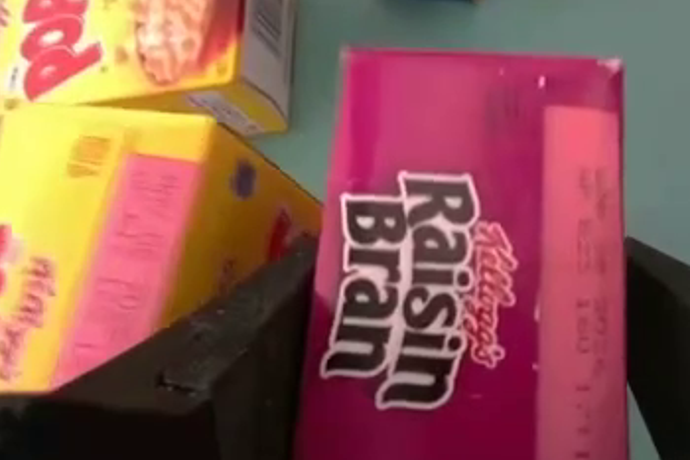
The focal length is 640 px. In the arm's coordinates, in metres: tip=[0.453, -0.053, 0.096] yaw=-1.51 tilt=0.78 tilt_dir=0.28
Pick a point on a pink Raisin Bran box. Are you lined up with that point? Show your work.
Pink Raisin Bran box: at (466, 380)
Where the gripper would land if lowered straight down: (470, 264)
Gap right in the picture ≈ 0.002 m
Gap up in the picture ≈ -0.020 m
Picture right, in the arm's axes = (cos(yaw), sin(yaw)) = (cos(-1.51), sin(-1.51)) = (0.061, -0.998)
Picture up, in the arm's axes = (-sin(yaw), cos(yaw)) = (0.998, 0.061)
Move = gap right × picture right + gap up × picture up = 0.002 × (0.061, -0.998) + (-0.020) × (0.998, 0.061) = (-0.020, -0.003) m
New position = tip + move = (0.453, -0.053) + (-0.020, -0.003) = (0.433, -0.056) m
Length of the move = √((-0.020)² + (-0.003)²) = 0.02022 m
Lined up (within 0.02 m)? 0.02022 ≥ 0.02, so no
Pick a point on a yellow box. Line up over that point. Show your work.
Yellow box: at (133, 16)
Where the gripper would land if lowered straight down: (470, 264)
Gap right in the picture ≈ -0.118 m
Gap up in the picture ≈ 0.103 m
Picture right, in the arm's axes = (cos(yaw), sin(yaw)) = (cos(-1.51), sin(-1.51)) = (0.061, -0.998)
Picture up, in the arm's axes = (-sin(yaw), cos(yaw)) = (0.998, 0.061)
Move = gap right × picture right + gap up × picture up = -0.118 × (0.061, -0.998) + 0.103 × (0.998, 0.061) = (0.096, 0.124) m
New position = tip + move = (0.453, -0.053) + (0.096, 0.124) = (0.549, 0.071) m
Length of the move = √(0.096² + 0.124²) = 0.157 m
Already lined up (within 0.02 m)? 0.157 ≥ 0.02, so no
